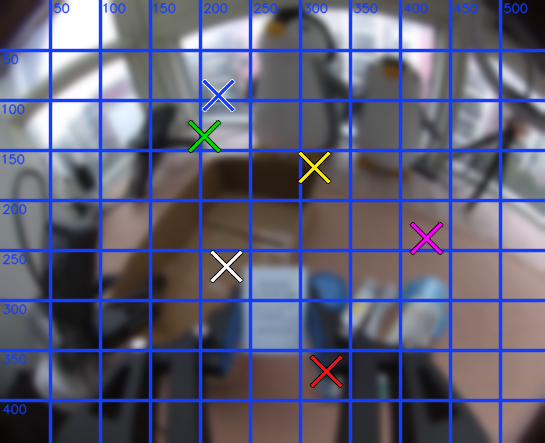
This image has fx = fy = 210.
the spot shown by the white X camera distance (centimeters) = 25
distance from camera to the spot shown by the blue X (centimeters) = 50
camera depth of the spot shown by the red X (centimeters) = 6
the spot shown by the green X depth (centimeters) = 51
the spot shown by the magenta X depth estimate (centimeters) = 24
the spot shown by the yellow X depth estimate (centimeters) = 25
